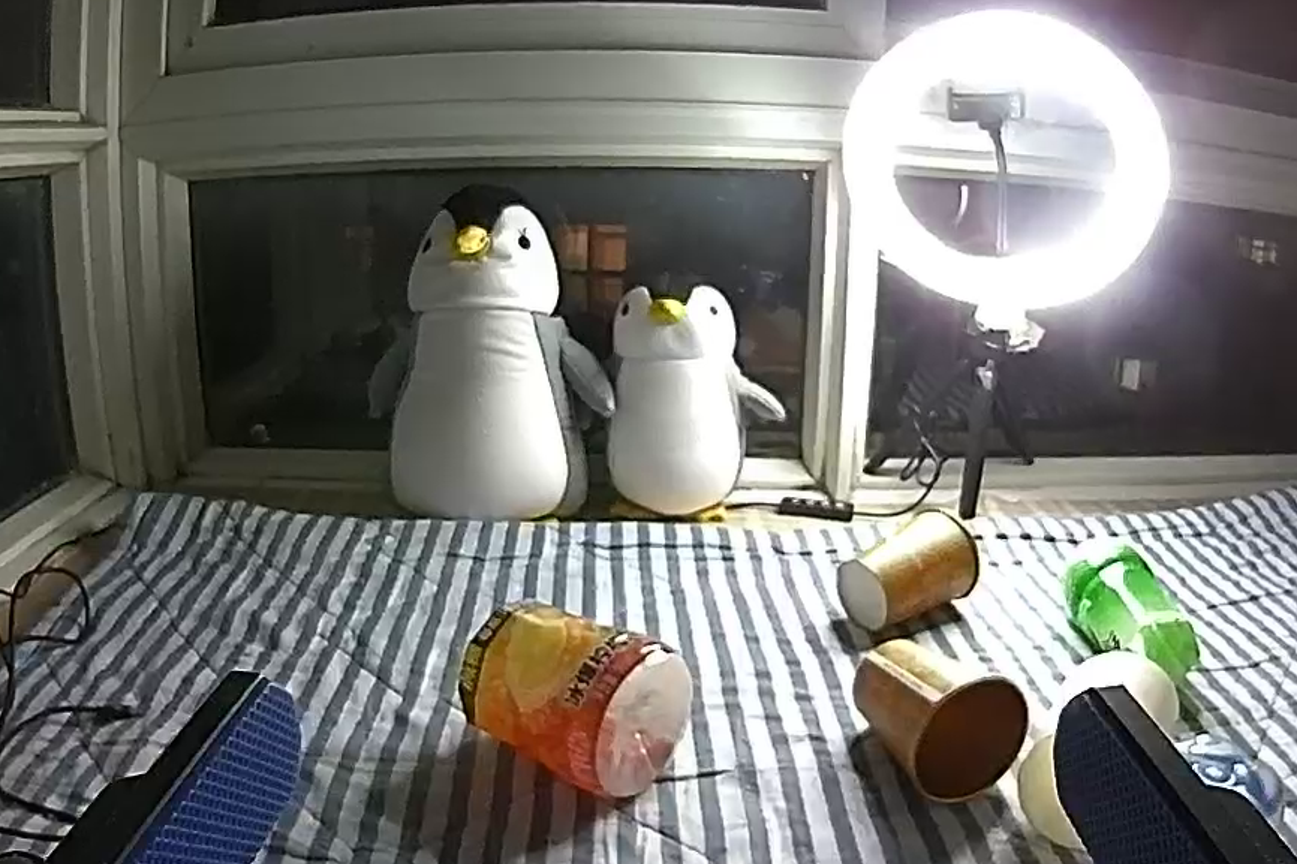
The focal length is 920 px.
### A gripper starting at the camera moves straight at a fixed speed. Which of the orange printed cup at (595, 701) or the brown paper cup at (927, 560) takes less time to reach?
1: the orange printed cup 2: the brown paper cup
1

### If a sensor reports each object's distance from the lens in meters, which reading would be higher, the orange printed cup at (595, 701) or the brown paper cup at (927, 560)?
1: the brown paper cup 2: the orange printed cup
1

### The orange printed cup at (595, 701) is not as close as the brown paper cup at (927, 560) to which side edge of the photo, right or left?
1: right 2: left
1

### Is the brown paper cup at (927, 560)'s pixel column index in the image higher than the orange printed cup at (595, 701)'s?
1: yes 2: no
1

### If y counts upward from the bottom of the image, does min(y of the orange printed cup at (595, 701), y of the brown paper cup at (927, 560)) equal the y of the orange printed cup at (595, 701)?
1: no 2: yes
2

